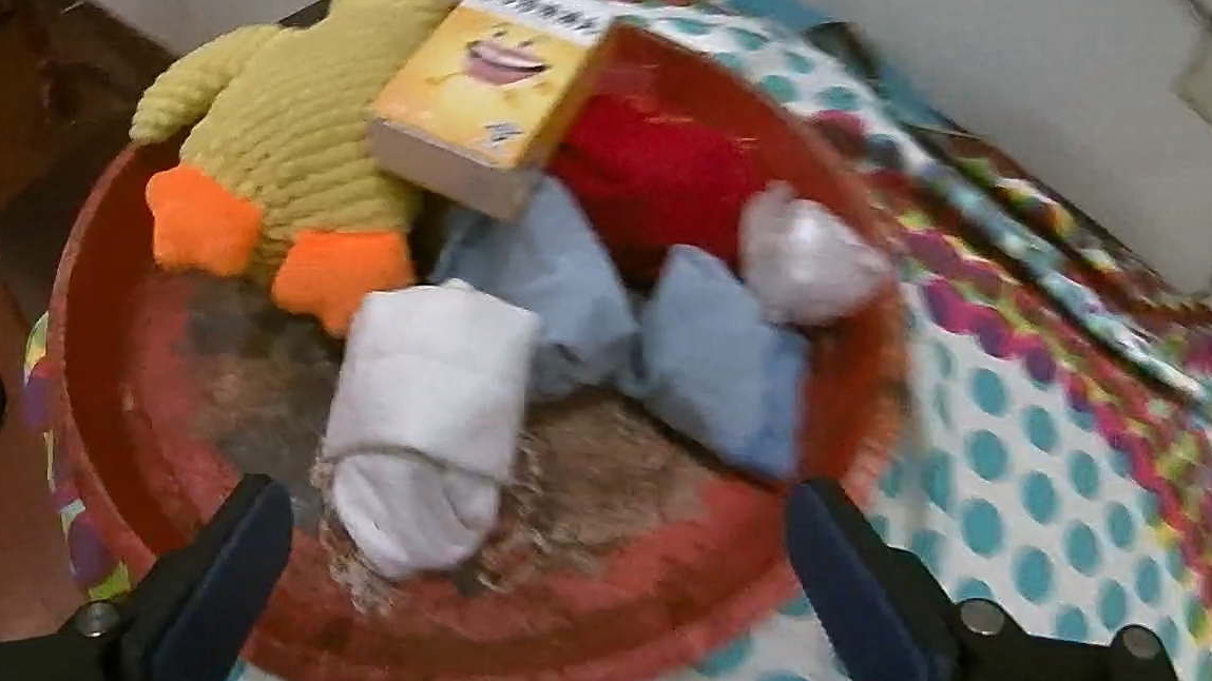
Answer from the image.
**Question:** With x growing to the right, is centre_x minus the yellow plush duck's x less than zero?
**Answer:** no

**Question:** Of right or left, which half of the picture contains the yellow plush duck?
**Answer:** left

